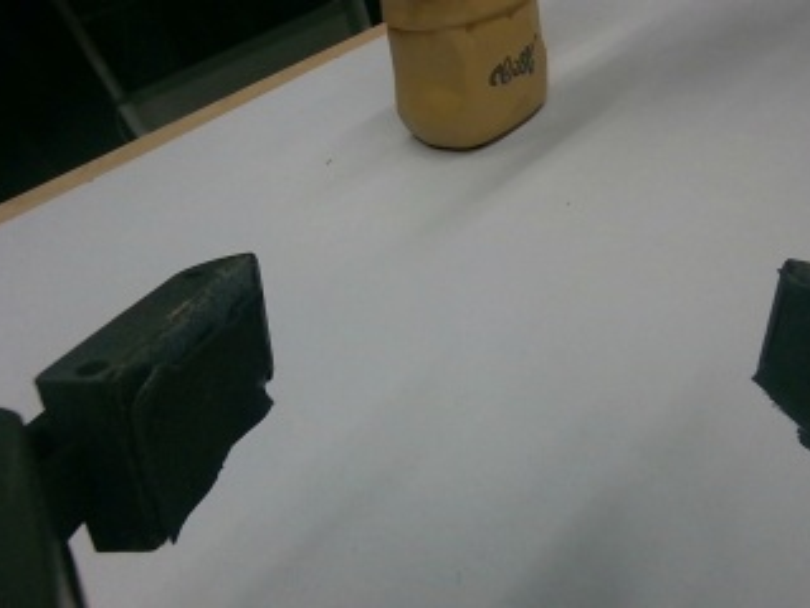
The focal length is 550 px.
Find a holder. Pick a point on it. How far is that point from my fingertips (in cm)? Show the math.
Where the fingertips would meet: pixel (525, 314), depth: about 11.2 cm
Holder: pixel (467, 69), depth: about 25.6 cm
Ahead = object depth - fingertip depth = 25.6 - 11.2 = 14.4 cm
Right of the fingertips: about -1.4 cm
Down from the fingertips: about -11.2 cm
Distance = sqrt(ahead^2 + right^2 + down^2) = sqrt(14.4^2 + (-1.4)^2 + (-11.2)^2) = 18.3 cm
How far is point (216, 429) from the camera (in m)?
0.079
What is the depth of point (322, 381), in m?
0.189
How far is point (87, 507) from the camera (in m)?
0.066
